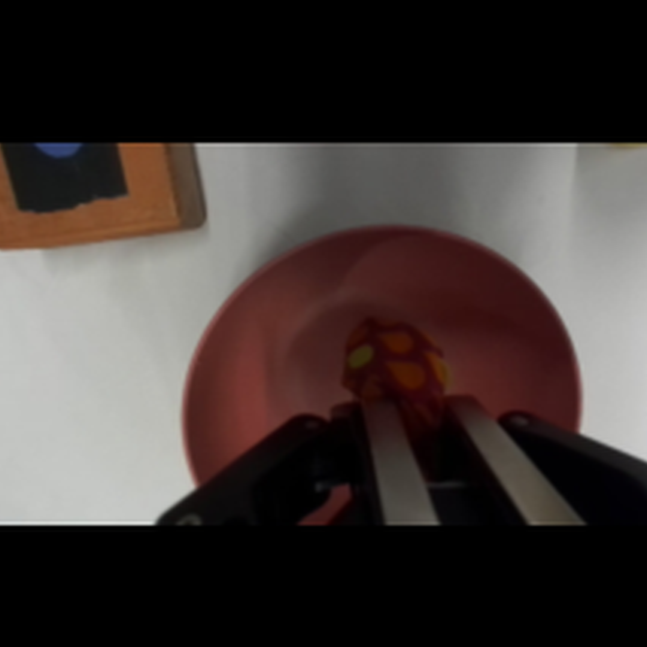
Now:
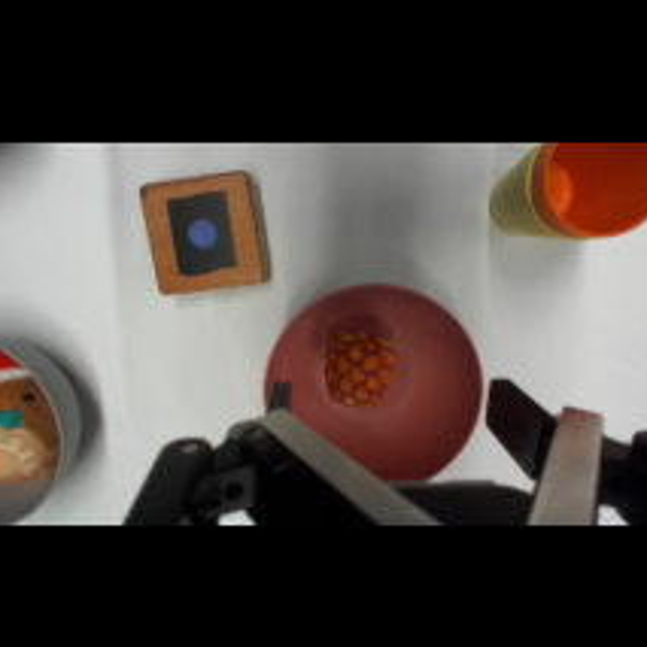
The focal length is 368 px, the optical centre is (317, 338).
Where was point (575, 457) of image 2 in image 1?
on the gripper
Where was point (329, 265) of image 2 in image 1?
[305, 201]
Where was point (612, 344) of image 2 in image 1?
out of view
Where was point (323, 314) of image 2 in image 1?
[294, 285]
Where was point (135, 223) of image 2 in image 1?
out of view
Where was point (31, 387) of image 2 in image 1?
out of view
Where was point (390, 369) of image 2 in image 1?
moved
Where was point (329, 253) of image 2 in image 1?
[304, 179]
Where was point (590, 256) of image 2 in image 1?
out of view
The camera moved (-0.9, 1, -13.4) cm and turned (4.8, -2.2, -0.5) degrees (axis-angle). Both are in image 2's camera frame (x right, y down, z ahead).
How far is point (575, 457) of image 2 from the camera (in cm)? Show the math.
In image 1: it moves with the camera, so can't triangulate
Estimated depth ≈ 8.8 cm
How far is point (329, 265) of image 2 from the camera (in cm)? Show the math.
In image 1: (305, 201)
Lens distortion: small
With the camera's turn undone = (305, 201) rotated by (-4.8, 2.2, 0.5) degrees = (320, 235)
Parallax in y = 235 - 265 = -30 px
Pixels from centre = 235 - 338 = -103 px
Depth = (focal length * move down - pixels from centre * move ahead) / parallax = (368 * 1 - (-103) * (-13.4)) / (-30) = (368 - 1380.2) / (-30) = -1012.2 / (-30) = 33.7 cm
